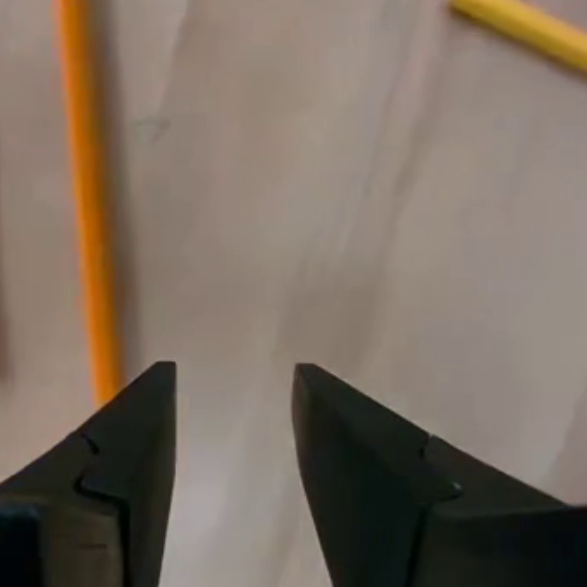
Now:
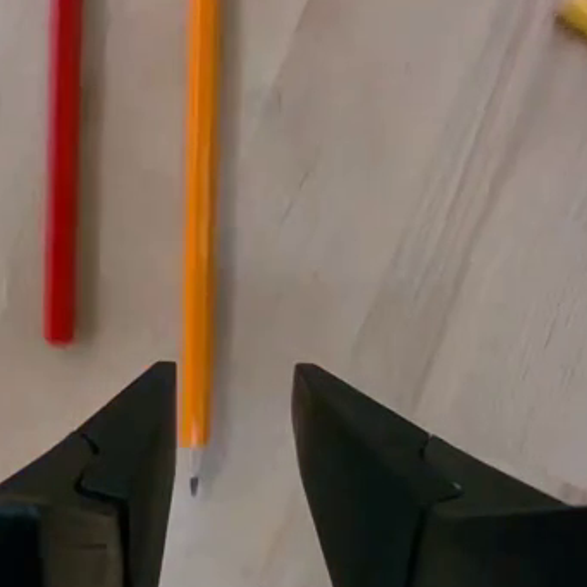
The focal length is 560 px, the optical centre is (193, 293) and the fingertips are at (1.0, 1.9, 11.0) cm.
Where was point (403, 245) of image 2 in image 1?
[310, 256]
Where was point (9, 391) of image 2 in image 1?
out of view
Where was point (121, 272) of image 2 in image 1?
[27, 314]
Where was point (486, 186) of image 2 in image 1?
[392, 186]
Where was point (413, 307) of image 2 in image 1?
[328, 318]
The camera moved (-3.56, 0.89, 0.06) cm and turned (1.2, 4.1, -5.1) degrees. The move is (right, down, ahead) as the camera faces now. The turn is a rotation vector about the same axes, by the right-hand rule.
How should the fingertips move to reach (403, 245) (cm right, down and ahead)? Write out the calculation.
Same point in image 1: (310, 256)
Lens distortion: small
With the camera's turn undone = (310, 256) rotated by (-1.2, -4.1, 5.1) degrees = (271, 277)
Parallax in x = 271 - 403 = -132 px
Pixels from centre = 271 - 193 = 78 px
Depth = (focal length * move right - pixels from centre * move ahead) / parallax = (560 * (-3.56) - 78 * 0.06) / (-132) = (-1993.6 - 4.68) / (-132) = -1998.28 / (-132) = 15.1 cm
Right of the camera = (x - centre x) * depth / focal length = (403 - 193) * 15.1 / 560 = 5.7 cm
Down from the camera = (y - centre y) * depth / focal length = (245 - 293) * 15.1 / 560 = -1.3 cm
From the fingertips = (right, down, depth) - fingertips = (5.7, -1.3, 15.1) - (1.0, 1.9, 11.0) = (4.7, -3.2, 4.1) cm
Between the fingers? no
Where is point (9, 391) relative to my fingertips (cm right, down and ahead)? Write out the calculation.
Same point in image 1: out of view, so can't triangulate
Depth ≈ 14.2 cm
Right of the camera = (x - centre x) * depth / focal length = (9 - 193) * 14.2 / 560 = -4.7 cm
Down from the camera = (y - centre y) * depth / focal length = (391 - 293) * 14.2 / 560 = 2.5 cm
From the fingertips = (right, down, depth) - fingertips = (-4.7, 2.5, 14.2) - (1.0, 1.9, 11.0) = (-5.7, 0.6, 3.2) cm
Between the fingers? no
